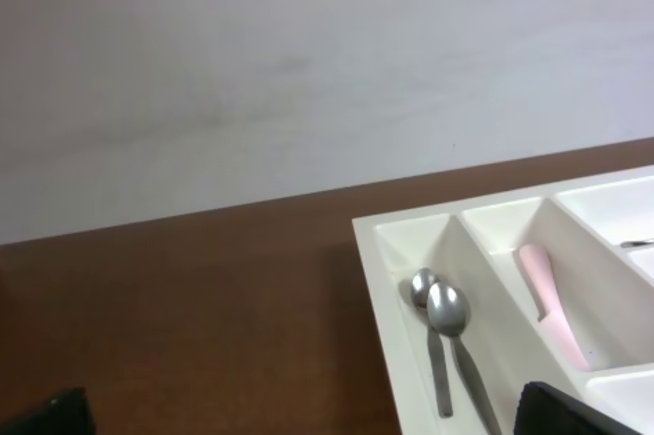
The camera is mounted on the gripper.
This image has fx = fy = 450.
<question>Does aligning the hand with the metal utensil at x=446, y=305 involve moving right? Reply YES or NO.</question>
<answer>YES.</answer>
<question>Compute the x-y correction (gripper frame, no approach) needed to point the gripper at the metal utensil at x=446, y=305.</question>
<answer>Right 10.5 cm / down 11.6 cm.</answer>
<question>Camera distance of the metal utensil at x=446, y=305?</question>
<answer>34.2 cm.</answer>
